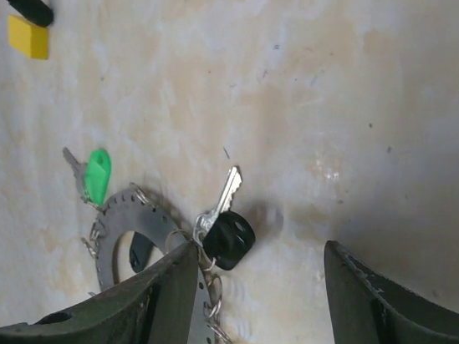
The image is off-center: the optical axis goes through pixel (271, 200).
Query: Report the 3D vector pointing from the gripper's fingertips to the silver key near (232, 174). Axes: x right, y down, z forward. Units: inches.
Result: (-0.6, -1.3, 1.3)
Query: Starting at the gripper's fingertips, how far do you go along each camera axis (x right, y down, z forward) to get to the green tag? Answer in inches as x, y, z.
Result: (-5.0, -1.6, 4.7)
